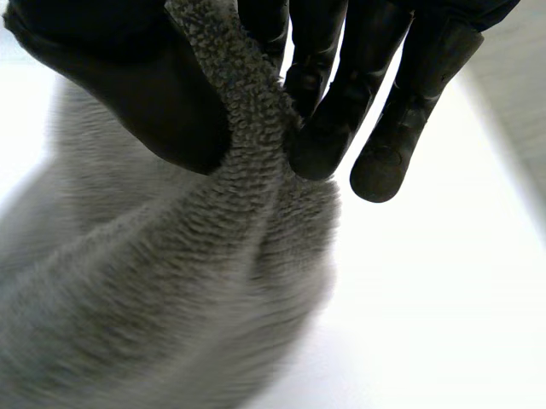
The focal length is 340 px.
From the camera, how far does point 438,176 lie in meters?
0.53

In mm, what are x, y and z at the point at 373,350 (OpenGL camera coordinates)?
(123, -178, -398)

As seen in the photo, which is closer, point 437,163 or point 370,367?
point 370,367

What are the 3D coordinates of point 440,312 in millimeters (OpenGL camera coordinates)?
(225, -146, -441)

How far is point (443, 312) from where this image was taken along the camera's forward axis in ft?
1.45

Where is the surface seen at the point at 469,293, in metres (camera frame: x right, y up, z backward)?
(0.276, -0.127, -0.460)

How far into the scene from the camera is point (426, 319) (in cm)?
43.3

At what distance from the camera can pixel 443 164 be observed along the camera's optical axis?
540mm

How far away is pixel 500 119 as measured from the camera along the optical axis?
632 mm

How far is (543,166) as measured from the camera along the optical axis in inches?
22.46

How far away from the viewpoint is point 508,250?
51.2 cm

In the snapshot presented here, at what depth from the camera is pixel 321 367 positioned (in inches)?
14.66

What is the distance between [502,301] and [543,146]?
0.963ft

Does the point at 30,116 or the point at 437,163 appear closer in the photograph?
the point at 30,116

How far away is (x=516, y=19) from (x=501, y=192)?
330 millimetres

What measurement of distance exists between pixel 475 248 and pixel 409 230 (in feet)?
0.38

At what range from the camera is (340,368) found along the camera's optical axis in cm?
37.9

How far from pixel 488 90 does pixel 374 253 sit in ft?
1.50

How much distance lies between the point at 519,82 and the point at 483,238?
0.32m

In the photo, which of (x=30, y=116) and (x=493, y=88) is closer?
(x=30, y=116)

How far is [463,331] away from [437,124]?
33.7 centimetres
